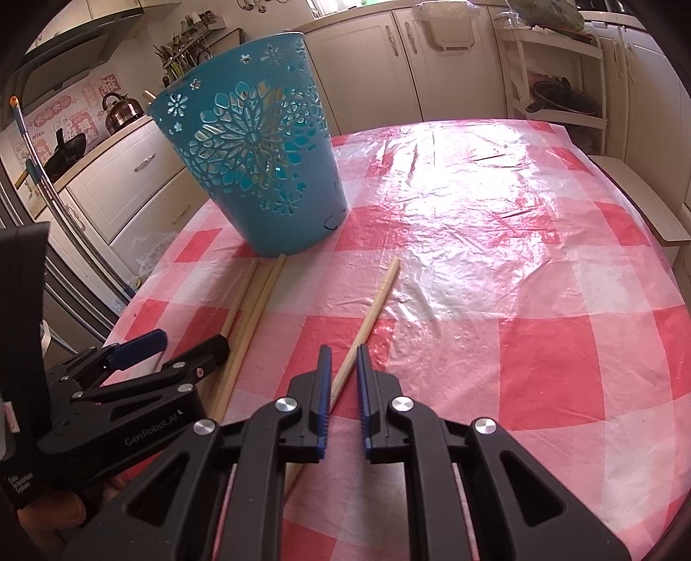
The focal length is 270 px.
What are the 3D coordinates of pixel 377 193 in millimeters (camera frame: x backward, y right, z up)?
(-234, 30, 88)

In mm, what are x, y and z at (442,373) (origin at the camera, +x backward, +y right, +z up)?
(-113, 44, -39)

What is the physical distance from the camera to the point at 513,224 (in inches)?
6.19

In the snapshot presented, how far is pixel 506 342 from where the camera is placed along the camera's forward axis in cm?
11.0

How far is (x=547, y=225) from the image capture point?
0.477ft

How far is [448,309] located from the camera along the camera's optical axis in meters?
0.13

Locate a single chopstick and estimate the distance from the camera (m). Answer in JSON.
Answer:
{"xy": [377, 303], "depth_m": 0.152}

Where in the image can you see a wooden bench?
(648, 203)

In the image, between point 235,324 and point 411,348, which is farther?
point 235,324

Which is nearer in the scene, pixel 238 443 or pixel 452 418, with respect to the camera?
pixel 238 443

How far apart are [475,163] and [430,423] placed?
0.25m

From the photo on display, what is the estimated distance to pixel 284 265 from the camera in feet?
0.67

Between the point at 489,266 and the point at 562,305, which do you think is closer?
the point at 562,305

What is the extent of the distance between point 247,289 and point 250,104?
0.14 m

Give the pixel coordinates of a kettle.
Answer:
[121, 108]

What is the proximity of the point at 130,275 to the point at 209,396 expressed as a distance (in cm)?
108.1

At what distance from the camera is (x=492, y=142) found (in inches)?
9.53

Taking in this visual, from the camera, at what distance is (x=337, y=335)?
0.483 ft

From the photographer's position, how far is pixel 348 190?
0.831 ft

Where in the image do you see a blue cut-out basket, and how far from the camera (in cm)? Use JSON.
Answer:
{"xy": [255, 164], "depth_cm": 14.8}

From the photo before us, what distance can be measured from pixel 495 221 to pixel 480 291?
68mm
